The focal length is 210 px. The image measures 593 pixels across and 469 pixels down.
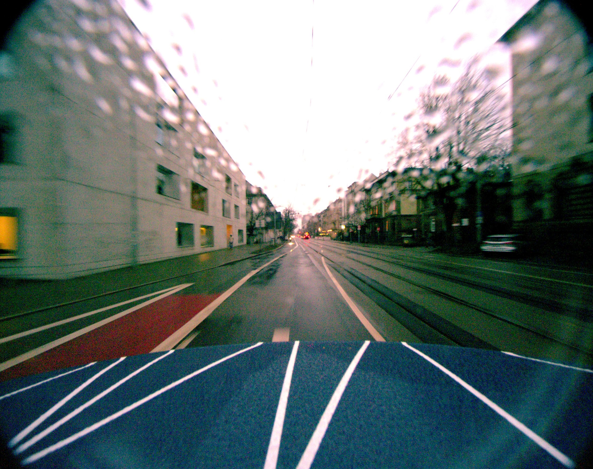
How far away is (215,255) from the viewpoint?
1848 cm

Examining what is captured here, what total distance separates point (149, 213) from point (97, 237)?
11.7ft

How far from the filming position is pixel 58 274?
7.84 meters

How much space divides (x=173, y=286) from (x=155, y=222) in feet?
23.5

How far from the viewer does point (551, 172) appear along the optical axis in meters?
16.1

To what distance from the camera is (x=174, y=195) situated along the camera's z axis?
1565 centimetres

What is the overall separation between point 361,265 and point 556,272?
7700 mm

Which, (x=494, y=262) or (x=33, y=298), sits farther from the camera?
(x=494, y=262)

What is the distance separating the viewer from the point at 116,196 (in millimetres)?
10334

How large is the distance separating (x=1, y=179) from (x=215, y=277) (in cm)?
849

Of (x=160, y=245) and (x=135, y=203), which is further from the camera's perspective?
(x=160, y=245)

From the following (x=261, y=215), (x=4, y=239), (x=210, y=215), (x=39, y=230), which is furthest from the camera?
(x=261, y=215)

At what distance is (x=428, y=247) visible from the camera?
22.8m

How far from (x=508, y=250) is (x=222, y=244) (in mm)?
25225

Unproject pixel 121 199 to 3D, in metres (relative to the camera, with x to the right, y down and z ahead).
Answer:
(-9.00, -1.88, 10.63)

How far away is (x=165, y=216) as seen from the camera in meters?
14.2

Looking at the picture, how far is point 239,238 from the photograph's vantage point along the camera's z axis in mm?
32225

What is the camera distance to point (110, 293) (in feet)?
23.3

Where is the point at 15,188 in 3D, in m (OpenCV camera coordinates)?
(-10.55, -1.79, 7.79)

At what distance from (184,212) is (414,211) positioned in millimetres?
37297

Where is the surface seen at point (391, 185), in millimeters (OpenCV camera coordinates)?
(18223, -9911, 40648)

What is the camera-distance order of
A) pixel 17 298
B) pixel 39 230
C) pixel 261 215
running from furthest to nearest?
pixel 261 215 > pixel 39 230 > pixel 17 298

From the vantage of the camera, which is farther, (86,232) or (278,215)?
(278,215)
